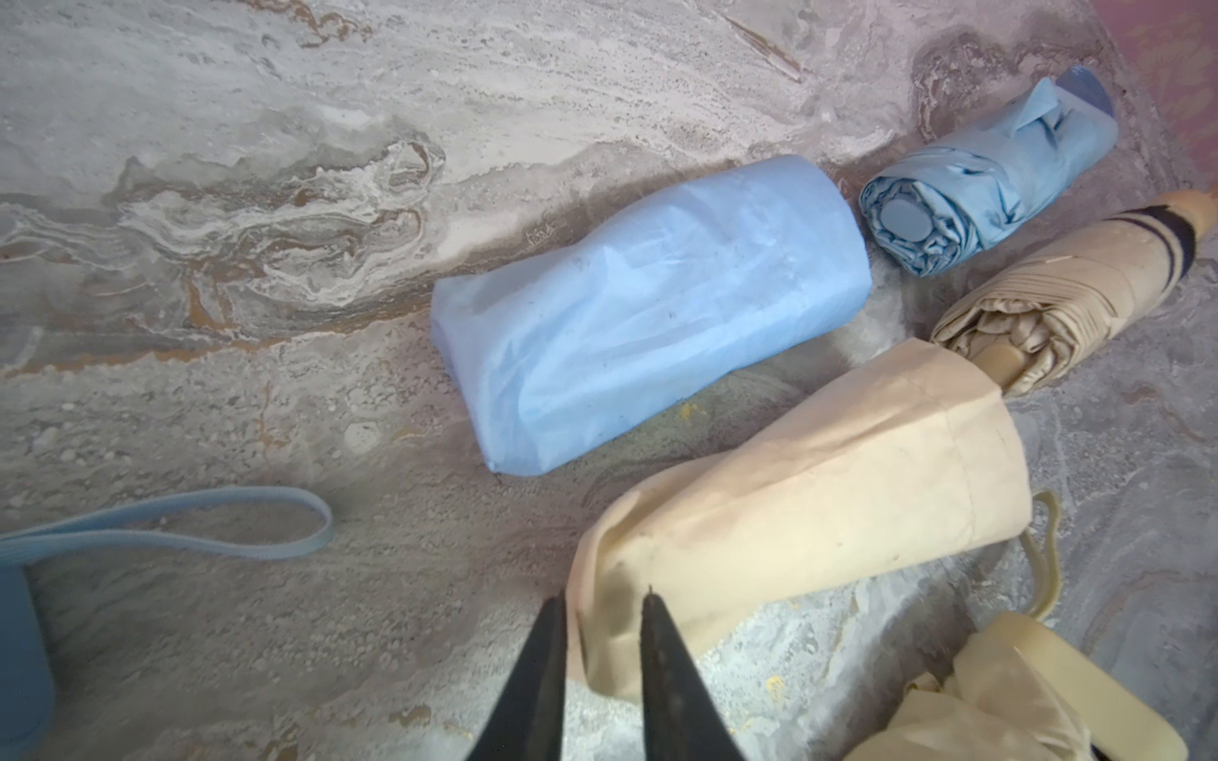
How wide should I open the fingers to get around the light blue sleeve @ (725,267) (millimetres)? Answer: roughly 60 millimetres
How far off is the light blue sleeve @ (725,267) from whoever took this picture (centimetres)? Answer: I'd say 14.3 centimetres.
